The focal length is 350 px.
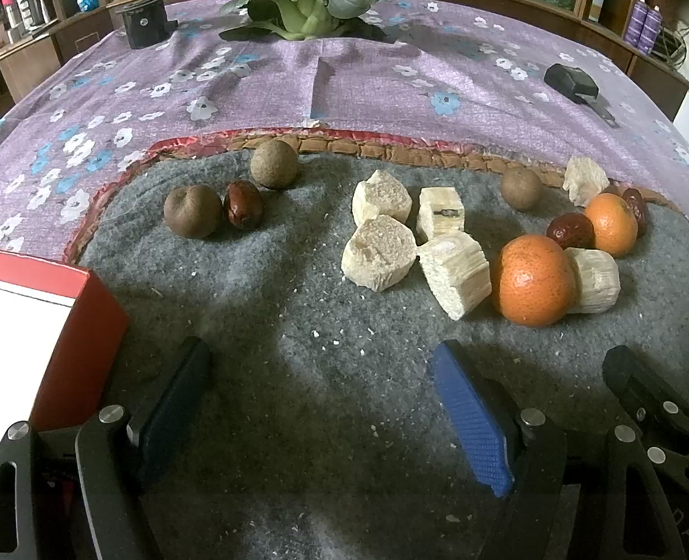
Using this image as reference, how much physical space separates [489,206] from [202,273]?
0.446 ft

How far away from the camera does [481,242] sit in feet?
0.493

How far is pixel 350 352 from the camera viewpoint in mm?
120

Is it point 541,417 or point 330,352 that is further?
point 330,352

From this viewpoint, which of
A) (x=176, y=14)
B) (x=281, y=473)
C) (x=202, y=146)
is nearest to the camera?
(x=281, y=473)

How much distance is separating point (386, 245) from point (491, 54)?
1.098 ft

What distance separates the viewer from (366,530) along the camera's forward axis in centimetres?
8.6

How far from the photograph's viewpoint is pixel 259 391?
11.0 cm

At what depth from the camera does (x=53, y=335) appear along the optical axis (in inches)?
4.25

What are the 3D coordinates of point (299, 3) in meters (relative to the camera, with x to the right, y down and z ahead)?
(-0.037, -0.255, 0.253)

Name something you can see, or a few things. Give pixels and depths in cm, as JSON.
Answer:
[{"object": "black cup", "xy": [144, 19], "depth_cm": 29.3}, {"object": "grey felt mat", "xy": [314, 400], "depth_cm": 11.0}]

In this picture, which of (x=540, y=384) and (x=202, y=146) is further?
(x=202, y=146)

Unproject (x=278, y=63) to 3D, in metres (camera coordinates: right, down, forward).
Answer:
(-0.055, -0.189, 0.263)

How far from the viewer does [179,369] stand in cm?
8.9

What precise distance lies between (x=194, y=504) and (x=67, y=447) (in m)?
0.044

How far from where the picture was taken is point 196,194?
13.0 cm

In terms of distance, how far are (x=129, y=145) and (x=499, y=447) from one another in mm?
251

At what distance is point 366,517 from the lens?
89 millimetres
